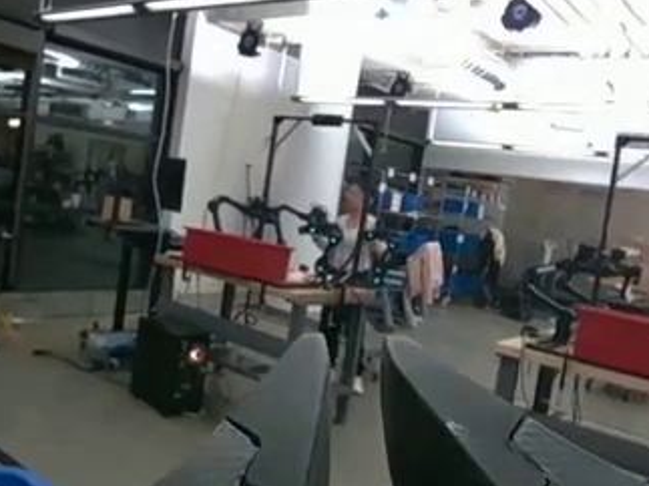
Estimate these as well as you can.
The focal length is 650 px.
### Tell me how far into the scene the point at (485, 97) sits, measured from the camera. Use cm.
Close to 558.7 centimetres.

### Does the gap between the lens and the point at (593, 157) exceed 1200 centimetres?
nope

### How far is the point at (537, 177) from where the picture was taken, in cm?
548.8 centimetres, roughly.

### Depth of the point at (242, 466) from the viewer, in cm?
It's 6.3 centimetres away.

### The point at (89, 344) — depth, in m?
I'd estimate 4.370 metres.

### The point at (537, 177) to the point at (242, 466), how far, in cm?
About 573.3 centimetres.

